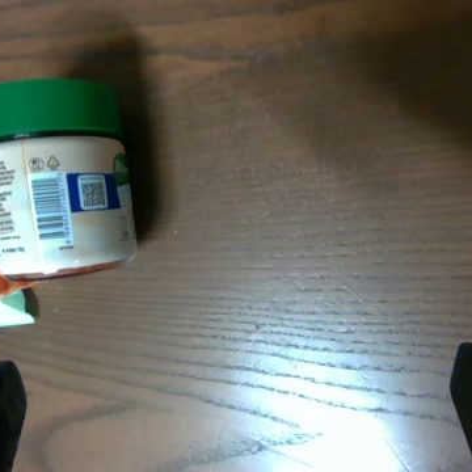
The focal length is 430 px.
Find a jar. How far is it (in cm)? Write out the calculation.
Pixel: (51, 159)
Edges: (41, 80), (68, 275)
Size in pixels = sqrt((68 - 41)^2 + (275 - 80)^2) = 197 px
Real size ≈ 8.4 cm
Distance from the camera = focal length * real size / size in pixels = 430 * 8.4 / 197 = 18.3 cm
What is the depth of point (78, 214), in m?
0.18
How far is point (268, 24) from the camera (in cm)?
19.7
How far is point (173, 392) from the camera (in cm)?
23.8
